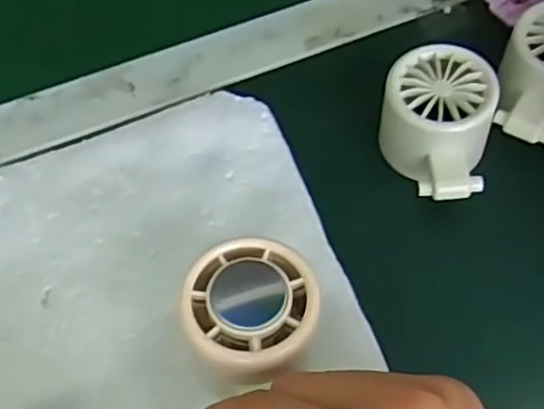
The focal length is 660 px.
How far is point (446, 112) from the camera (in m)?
0.312
